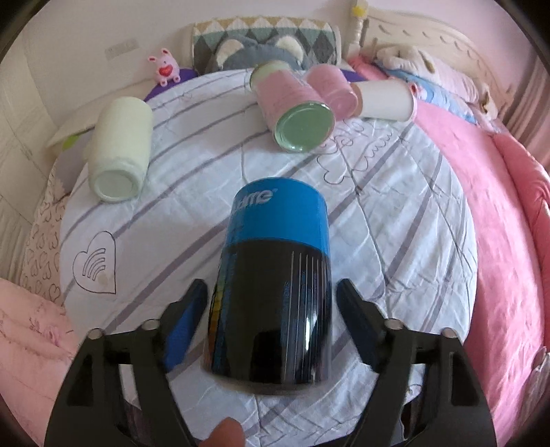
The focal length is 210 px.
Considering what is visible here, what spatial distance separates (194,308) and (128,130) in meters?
0.183

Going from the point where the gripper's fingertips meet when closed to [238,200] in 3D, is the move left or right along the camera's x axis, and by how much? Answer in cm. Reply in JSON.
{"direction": "left", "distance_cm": 1.9}

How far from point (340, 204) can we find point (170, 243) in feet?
0.500

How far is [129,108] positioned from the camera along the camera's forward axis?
0.546 ft

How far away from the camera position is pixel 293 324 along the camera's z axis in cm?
8.1

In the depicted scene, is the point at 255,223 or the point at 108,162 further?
the point at 108,162

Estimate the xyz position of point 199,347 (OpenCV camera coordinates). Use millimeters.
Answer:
(-49, 84, 123)

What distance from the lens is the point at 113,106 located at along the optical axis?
0.523 ft

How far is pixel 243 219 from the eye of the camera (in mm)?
114

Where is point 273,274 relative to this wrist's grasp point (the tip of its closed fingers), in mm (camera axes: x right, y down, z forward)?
(1, -13, -38)

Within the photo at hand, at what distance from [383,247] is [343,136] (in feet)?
0.490

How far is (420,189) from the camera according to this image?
0.649 ft

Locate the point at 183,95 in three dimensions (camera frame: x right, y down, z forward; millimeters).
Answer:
(-150, -224, 291)

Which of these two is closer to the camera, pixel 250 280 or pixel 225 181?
pixel 250 280

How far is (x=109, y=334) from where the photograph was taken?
119mm

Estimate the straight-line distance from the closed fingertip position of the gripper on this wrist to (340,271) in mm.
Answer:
59

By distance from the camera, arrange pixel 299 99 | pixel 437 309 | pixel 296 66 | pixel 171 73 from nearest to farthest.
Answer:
pixel 437 309 → pixel 299 99 → pixel 171 73 → pixel 296 66

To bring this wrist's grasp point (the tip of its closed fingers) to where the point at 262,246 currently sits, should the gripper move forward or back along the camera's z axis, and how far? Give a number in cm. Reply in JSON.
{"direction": "back", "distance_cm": 3.0}

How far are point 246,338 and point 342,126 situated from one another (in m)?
0.269

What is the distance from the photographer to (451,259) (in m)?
0.154

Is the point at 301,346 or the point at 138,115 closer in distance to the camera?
the point at 301,346

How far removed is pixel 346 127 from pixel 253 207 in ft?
0.693

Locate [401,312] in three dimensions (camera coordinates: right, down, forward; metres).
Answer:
(0.103, 0.068, 0.134)

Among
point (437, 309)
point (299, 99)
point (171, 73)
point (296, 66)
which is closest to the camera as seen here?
point (437, 309)

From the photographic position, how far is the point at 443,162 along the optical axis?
0.752 feet

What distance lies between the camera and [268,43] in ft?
2.074

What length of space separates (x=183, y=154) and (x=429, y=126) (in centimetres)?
82.6
